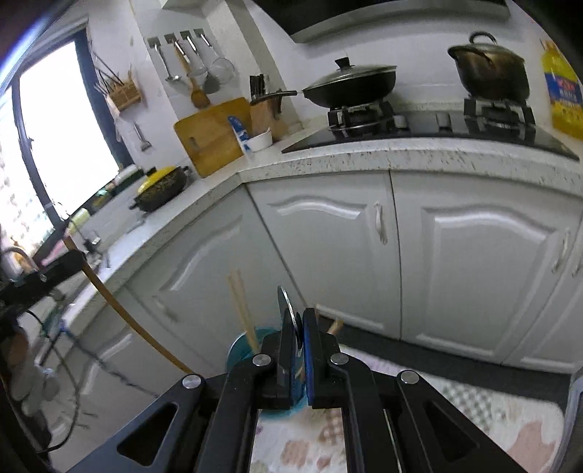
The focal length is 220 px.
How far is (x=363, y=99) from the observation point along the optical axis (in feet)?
1.64

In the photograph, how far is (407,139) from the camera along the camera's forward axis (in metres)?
0.35

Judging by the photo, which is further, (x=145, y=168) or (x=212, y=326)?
(x=145, y=168)

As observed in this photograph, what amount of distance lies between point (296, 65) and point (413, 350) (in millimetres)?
1333

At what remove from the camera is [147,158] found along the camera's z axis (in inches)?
33.49

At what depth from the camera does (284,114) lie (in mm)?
894

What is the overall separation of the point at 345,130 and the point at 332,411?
2.155 feet

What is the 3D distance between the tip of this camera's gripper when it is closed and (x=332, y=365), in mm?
55

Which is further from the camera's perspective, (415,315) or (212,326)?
(212,326)

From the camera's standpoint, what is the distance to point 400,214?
0.44m

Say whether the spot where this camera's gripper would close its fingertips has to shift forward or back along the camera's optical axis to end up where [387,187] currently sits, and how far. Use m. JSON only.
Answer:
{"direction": "forward", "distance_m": 0.283}

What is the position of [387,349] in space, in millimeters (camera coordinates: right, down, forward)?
(368, 359, 780)

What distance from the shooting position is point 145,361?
1.608 ft

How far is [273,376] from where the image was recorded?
0.08 metres

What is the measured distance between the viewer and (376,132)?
1.403 feet

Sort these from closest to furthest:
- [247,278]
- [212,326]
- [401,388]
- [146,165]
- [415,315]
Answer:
[401,388]
[415,315]
[212,326]
[247,278]
[146,165]

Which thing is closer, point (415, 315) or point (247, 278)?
point (415, 315)

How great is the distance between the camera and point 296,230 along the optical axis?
69.5cm

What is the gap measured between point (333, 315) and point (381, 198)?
0.62 meters

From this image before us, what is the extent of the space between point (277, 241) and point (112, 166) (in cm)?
95.3

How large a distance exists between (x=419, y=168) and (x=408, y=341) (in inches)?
26.44

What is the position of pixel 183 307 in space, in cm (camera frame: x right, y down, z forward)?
(-32.0, 14.3, 58.5)

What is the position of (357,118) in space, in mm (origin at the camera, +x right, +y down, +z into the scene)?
(191, -424, 565)

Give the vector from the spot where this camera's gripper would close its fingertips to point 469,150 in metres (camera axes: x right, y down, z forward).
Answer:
(0.277, -0.209, 0.114)

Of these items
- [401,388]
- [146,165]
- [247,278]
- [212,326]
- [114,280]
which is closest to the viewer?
[401,388]

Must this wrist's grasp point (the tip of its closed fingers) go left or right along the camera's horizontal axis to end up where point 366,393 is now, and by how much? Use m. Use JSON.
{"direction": "right", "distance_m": 0.022}

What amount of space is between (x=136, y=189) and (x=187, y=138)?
0.37 m
